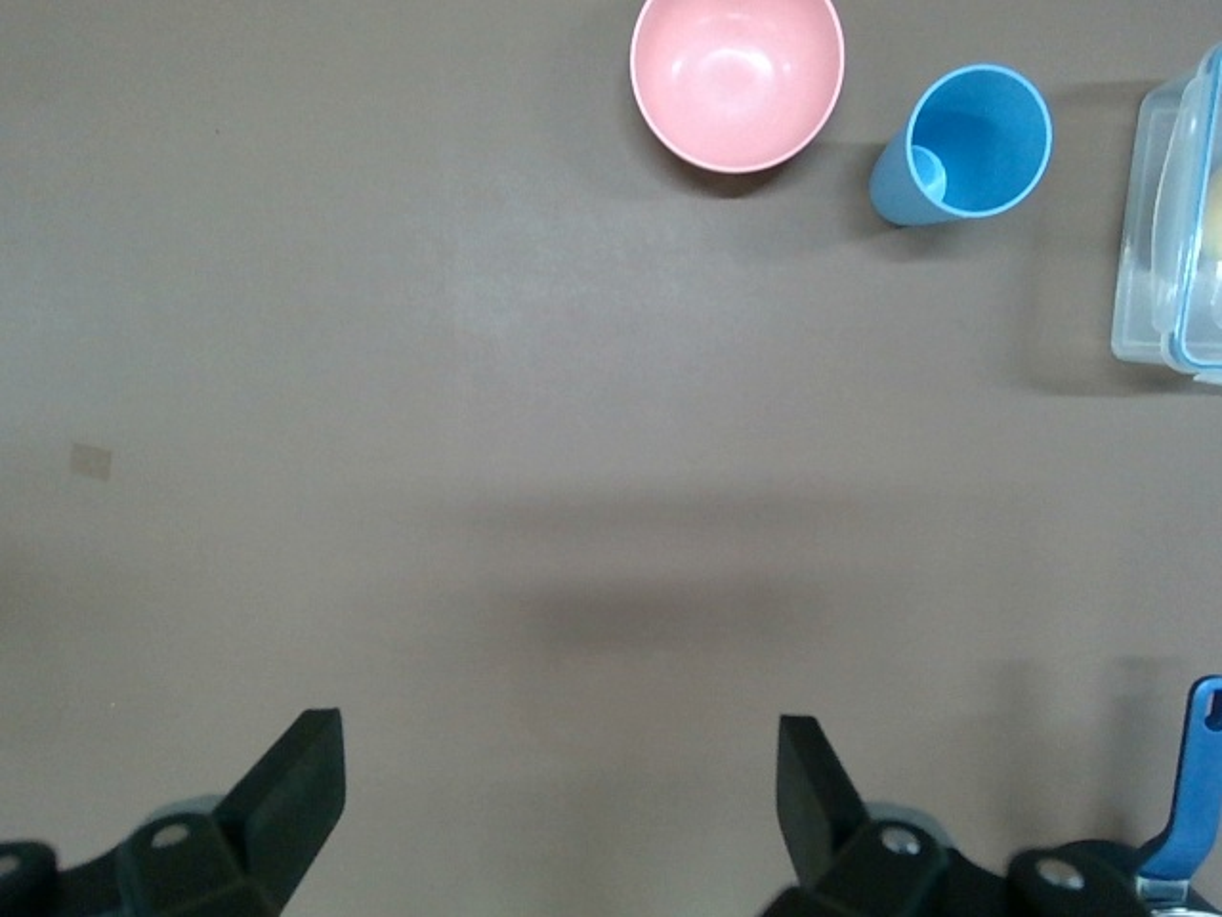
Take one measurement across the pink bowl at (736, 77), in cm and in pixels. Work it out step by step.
True span ≈ 13.1 cm
Opposite edges: (634, 86), (839, 86)
Span in pixels = 839 - 634 = 205 px
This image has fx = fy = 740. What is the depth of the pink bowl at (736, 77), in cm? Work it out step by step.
Depth = focal length × true span / span in pixels = 740 × 13.1 / 205 = 47.3 cm
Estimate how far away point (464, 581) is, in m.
0.566
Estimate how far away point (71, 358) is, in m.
0.545
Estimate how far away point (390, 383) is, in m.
0.545
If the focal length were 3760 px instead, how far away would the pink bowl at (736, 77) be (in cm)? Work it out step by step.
Depth = focal length × true span / span in pixels = 3760 × 13.1 / 205 = 240.3 cm
